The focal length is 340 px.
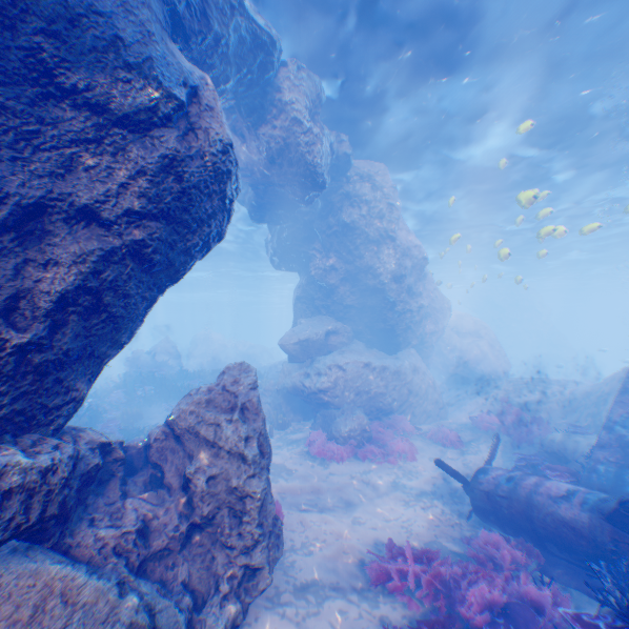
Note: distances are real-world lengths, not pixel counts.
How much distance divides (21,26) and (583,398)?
729 inches

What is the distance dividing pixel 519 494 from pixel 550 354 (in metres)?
42.2

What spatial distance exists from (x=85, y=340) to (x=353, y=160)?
48.0 feet

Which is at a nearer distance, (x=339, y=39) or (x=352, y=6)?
(x=352, y=6)

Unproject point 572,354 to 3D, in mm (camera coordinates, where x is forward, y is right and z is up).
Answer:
(44461, 33572, -5236)

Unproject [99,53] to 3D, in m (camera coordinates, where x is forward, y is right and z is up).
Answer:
(4.24, -2.77, 3.37)

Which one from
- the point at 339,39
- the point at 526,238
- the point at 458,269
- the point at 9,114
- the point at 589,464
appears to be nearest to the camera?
the point at 9,114

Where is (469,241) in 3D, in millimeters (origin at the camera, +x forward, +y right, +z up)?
(29108, 13336, 6316)

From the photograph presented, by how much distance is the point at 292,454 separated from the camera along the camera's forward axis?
1248 centimetres

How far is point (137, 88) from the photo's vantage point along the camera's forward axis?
456cm

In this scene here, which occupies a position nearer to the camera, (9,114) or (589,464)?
(9,114)

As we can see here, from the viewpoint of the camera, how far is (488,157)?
1592cm

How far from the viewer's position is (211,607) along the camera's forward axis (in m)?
4.98

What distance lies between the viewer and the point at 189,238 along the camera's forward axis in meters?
5.93

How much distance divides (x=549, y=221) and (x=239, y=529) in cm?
2808

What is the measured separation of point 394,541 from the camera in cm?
825

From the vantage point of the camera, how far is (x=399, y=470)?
12033mm

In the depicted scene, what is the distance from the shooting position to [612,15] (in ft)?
29.6

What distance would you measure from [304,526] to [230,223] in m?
20.9

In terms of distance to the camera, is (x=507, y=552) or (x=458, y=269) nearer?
(x=507, y=552)

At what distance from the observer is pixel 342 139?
14.1 metres

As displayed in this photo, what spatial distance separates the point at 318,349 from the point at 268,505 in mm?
10647

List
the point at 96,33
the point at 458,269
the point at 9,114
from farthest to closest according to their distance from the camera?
the point at 458,269
the point at 96,33
the point at 9,114
